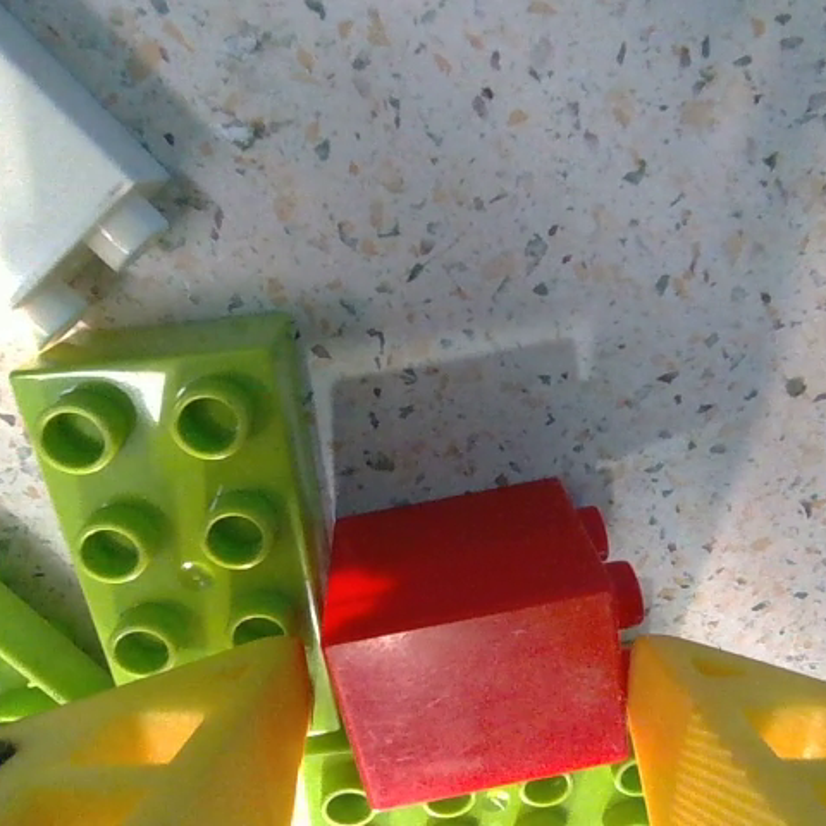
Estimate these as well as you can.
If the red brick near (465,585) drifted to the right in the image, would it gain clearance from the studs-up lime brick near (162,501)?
yes
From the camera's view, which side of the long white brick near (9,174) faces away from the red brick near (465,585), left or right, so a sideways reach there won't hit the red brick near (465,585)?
left
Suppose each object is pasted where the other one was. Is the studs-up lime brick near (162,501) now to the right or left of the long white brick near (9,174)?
left
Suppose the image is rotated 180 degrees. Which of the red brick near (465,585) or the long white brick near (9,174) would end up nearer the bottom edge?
the long white brick
